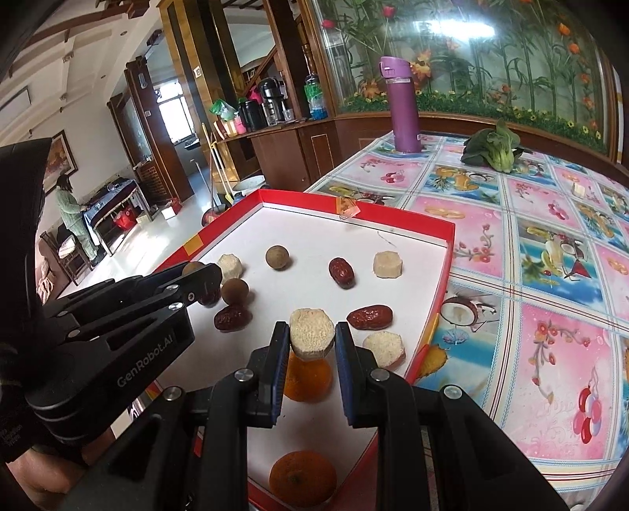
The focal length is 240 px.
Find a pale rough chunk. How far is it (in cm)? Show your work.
Position in the image: (387, 263)
Endpoints: (373, 264), (402, 264)
Apparent size = 402 - 373 = 29 px
Physical size ≈ 2.5 cm
Distance from the camera = focal length × physical size / apparent size = 240 × 2.5 / 29 = 20.7 cm
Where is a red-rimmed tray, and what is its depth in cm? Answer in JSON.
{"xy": [304, 222], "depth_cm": 29.0}
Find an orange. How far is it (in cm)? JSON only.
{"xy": [306, 472], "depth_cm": 8.3}
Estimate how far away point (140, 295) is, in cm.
12.7
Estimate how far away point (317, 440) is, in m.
0.114
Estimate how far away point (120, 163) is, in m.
3.249
